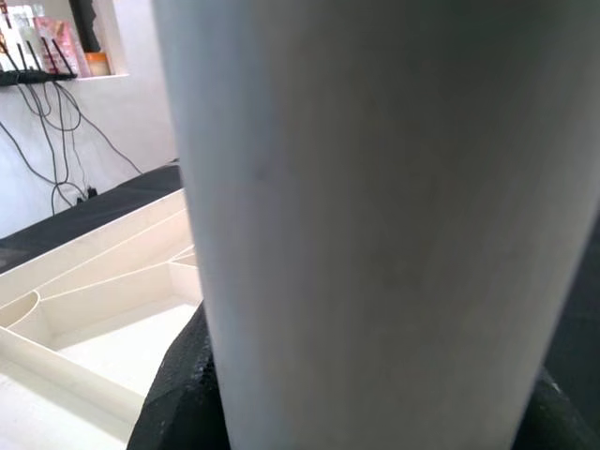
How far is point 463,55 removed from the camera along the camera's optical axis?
3.8cm

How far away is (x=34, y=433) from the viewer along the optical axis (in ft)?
0.59

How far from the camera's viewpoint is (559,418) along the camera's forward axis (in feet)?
0.20

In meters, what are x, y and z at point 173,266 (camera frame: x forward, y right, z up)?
(0.305, -0.102, -0.037)

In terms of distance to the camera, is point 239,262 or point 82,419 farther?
point 82,419

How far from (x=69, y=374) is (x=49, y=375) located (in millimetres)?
20

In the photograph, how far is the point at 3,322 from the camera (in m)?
0.24

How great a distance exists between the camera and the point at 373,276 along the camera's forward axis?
0.155 feet

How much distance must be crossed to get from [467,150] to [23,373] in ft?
0.89

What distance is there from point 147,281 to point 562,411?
0.29 meters

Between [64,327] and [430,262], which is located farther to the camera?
[64,327]

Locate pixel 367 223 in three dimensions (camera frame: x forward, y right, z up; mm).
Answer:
(45, 8, 0)

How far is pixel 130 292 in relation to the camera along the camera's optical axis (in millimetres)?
287

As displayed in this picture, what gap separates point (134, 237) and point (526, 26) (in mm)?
359

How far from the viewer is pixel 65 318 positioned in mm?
265

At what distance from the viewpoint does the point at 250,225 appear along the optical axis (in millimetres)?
49

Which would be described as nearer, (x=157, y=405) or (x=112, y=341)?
(x=157, y=405)

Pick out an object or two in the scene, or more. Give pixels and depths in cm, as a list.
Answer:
- leg (375, 187): 4.3 cm
